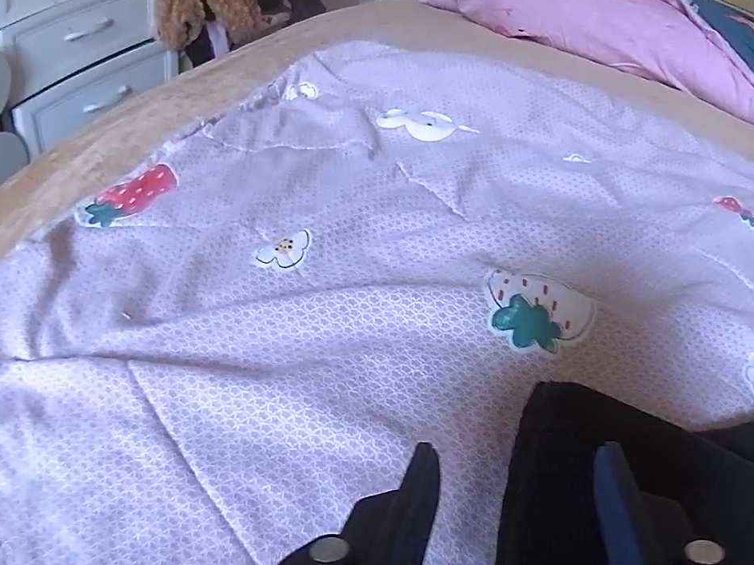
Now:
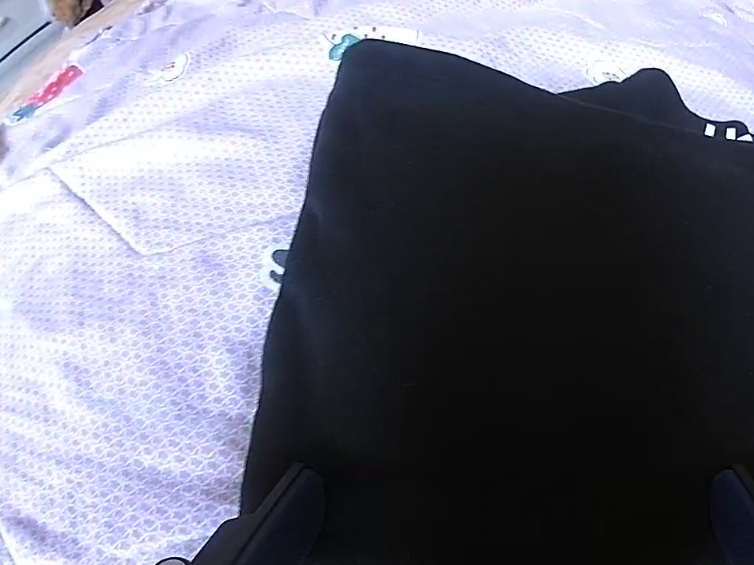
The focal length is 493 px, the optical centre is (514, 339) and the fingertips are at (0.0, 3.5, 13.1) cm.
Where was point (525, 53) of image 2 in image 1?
[693, 345]
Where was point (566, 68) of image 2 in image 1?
[729, 366]
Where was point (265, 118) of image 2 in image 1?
[416, 407]
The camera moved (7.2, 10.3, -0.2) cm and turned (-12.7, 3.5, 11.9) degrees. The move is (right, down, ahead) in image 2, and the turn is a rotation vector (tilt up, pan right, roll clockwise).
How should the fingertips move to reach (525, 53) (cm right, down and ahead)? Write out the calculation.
Match in image 1: (693, 345)
Lens distortion: too large to triangulate
Depth by eye ≈ 27.0 cm
Right of the camera ≈ 0.7 cm
Down from the camera ≈ -17.8 cm
Offset = (right, down, depth) - fingertips = (0.7, -17.8, 27.0) - (0.0, 3.5, 13.1) = (0.7, -21.3, 13.9) cm
Would closing now pinch that exact spot? no
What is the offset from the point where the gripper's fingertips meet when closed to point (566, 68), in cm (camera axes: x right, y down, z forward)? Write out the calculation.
Match in image 1: (729, 366)
Lens distortion: too large to triangulate
Depth by eye ≈ 27.4 cm
Right of the camera ≈ 3.3 cm
Down from the camera ≈ -17.0 cm
Offset = (right, down, depth) - fingertips = (3.3, -17.0, 27.4) - (0.0, 3.5, 13.1) = (3.3, -20.5, 14.3) cm
Would closing now pinch that exact spot? no
